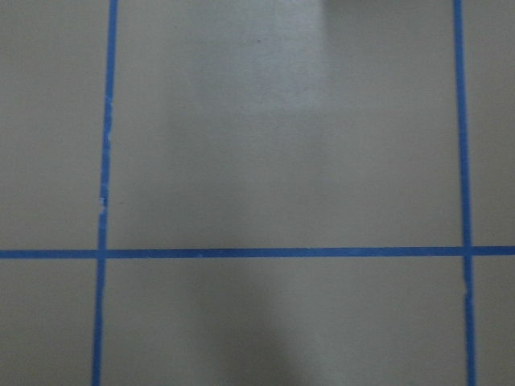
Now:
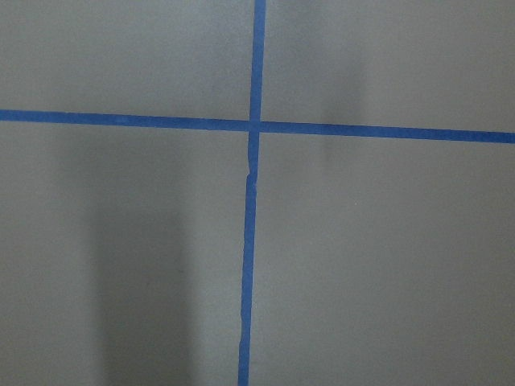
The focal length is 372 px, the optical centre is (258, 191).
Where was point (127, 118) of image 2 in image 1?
[345, 250]
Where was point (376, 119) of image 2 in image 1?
out of view
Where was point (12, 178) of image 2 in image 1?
[251, 304]
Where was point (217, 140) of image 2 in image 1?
[422, 265]
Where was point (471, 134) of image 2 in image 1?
out of view
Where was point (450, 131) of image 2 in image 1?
out of view
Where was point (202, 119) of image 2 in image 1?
[408, 248]
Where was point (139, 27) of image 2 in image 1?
[351, 176]
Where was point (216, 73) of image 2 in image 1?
[416, 209]
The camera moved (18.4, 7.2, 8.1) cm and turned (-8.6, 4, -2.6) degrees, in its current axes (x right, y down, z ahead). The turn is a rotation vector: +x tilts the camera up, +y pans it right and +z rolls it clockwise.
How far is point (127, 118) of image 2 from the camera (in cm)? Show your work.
Match in image 1: (345, 250)
Lens distortion: small
Without the rotation = (345, 250) rotated by (8.6, -4, 2.6) degrees = (316, 196)
Parallax in x = 316 − 127 = 189 px
Pixels from centre = 316 − 258 = 58 px
Depth = (focal length × move right − pixels from centre × move ahead) ÷ parallax = (372 × 18.4 − 58 × 8.1) ÷ 189 = (6844.8 − 469.8) ÷ 189 = 6375 ÷ 189 = 33.7 cm
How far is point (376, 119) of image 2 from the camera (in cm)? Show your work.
Match in image 1: out of view, so can't triangulate
Depth by eye ≈ 34.4 cm
